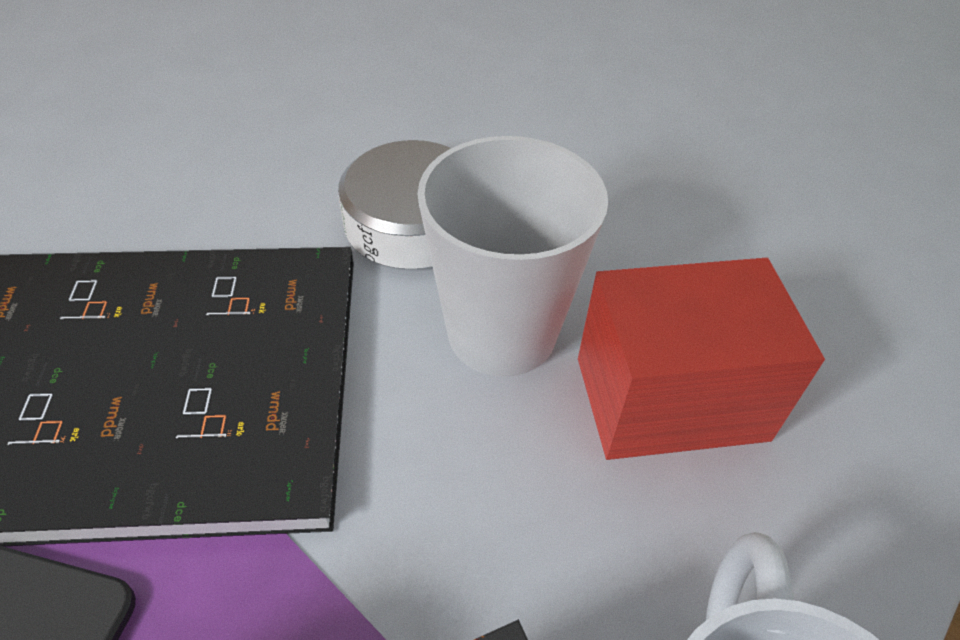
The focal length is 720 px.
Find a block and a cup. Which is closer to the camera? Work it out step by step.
Block: pixel (693, 356), depth ≈ 29.7 cm
Cup: pixel (509, 216), depth ≈ 36.8 cm
Depths: 29.7 < 36.8
Closer: block
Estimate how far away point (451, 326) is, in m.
0.35
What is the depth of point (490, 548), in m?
0.31
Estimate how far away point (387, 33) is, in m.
0.59
